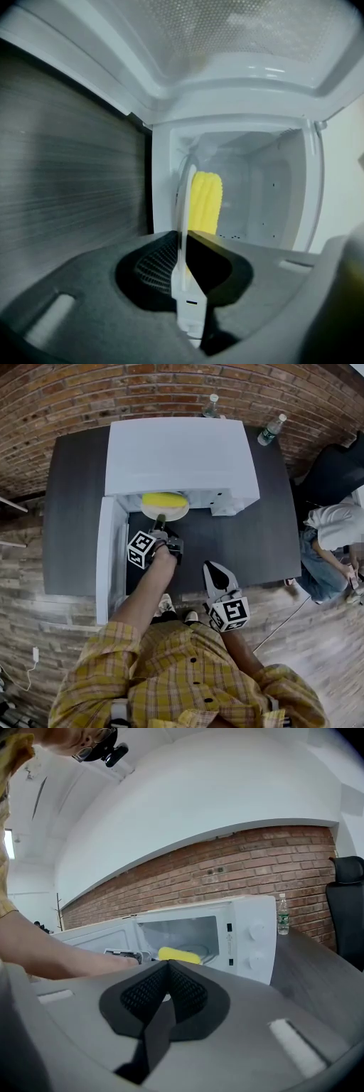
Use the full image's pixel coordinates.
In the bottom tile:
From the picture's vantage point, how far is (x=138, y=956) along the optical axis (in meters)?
0.214

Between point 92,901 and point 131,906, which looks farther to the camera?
point 92,901

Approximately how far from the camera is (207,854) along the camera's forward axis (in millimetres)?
704

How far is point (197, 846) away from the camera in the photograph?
716 mm

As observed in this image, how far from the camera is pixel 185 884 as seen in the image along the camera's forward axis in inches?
31.19

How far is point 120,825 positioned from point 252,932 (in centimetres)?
128.5

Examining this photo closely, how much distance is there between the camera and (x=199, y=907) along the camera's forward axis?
28.8 centimetres

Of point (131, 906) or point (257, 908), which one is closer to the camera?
point (257, 908)

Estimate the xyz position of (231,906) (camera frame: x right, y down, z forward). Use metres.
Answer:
(0.123, -0.008, 0.259)

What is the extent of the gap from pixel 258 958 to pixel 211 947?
255 millimetres

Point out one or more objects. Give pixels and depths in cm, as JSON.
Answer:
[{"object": "corn", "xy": [179, 956], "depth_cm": 35.6}, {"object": "microwave", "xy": [249, 942], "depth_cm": 22.9}]

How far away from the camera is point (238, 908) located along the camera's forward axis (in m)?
0.242

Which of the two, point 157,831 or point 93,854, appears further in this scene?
point 93,854

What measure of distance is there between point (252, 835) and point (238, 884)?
0.359m

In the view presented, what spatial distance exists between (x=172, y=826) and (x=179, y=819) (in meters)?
0.067

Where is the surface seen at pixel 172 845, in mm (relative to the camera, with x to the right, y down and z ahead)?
(-54, -445, 665)

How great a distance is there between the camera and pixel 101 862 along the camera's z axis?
933 mm

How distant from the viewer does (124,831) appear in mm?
770
